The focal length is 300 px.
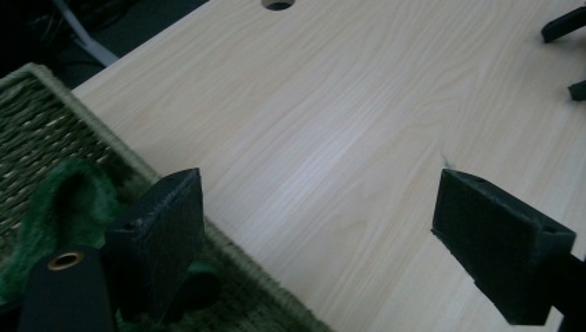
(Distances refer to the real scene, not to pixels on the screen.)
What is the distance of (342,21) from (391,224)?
11.27 inches

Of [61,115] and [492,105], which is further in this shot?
[492,105]

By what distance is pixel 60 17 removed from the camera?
1.472m

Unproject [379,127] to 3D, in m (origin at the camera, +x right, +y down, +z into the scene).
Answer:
(0.090, -0.040, 0.314)

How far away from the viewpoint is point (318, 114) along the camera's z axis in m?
0.327

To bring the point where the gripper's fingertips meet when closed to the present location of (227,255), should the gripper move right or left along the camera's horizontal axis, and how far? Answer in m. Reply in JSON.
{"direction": "left", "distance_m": 0.042}

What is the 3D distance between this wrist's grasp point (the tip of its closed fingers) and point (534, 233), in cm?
6.6

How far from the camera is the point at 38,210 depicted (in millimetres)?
219

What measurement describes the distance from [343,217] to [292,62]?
0.676ft

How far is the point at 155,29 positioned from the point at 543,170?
1648 millimetres

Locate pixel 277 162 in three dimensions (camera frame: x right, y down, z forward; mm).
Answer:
(-16, -4, 299)

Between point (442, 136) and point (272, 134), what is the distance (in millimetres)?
174

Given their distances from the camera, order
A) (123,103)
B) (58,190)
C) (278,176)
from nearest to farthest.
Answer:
(58,190)
(278,176)
(123,103)

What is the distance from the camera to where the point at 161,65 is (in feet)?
1.247

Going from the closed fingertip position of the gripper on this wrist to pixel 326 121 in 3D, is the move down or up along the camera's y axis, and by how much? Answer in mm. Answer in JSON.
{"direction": "up", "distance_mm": 56}

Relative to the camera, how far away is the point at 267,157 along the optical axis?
0.992ft

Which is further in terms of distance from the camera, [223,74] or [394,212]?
[223,74]

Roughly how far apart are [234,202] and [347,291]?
0.410 ft

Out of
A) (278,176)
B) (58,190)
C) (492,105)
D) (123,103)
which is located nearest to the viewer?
(58,190)

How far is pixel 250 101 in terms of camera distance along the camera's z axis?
34.1cm

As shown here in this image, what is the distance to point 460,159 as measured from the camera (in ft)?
0.953

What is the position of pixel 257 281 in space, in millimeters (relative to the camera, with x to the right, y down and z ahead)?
(-17, 54, 140)

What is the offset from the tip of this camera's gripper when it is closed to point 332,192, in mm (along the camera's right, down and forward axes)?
(27, 17, 166)

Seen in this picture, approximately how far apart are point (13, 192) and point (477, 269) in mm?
329

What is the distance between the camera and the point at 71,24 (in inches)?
51.22

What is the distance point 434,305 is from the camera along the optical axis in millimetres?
229

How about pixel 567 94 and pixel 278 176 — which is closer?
pixel 278 176
